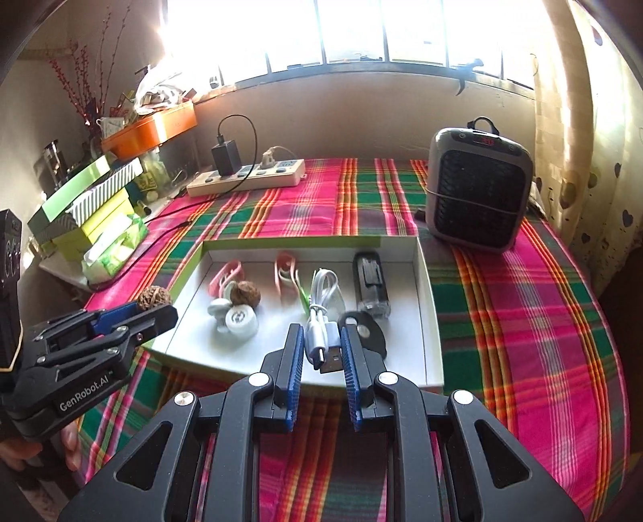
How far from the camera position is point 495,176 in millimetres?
182

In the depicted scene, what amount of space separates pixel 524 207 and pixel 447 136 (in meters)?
0.108

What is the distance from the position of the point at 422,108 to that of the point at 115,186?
675 millimetres

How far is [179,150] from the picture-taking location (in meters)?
0.520

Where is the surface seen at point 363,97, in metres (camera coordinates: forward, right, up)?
(0.449, 0.096, 0.383)

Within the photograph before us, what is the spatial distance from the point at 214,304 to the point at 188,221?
0.789 feet

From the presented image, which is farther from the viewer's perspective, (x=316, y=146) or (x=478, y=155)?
(x=316, y=146)

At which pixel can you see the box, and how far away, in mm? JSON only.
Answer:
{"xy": [425, 281], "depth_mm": 191}

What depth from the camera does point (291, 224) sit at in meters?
0.328

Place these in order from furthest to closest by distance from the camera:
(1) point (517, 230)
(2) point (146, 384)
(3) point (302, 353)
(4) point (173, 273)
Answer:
(4) point (173, 273) → (1) point (517, 230) → (2) point (146, 384) → (3) point (302, 353)

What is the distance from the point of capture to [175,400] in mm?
62

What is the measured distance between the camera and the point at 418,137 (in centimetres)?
47.9

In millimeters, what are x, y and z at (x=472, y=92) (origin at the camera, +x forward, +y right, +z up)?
(359, 335, 390)

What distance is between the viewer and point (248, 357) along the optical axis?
19.4 centimetres

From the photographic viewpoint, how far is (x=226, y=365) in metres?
0.191

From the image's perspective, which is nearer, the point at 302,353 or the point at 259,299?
the point at 302,353

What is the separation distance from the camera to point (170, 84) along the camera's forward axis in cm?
38.5

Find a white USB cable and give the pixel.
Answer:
(322,321)

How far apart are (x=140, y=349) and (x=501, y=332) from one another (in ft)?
1.190
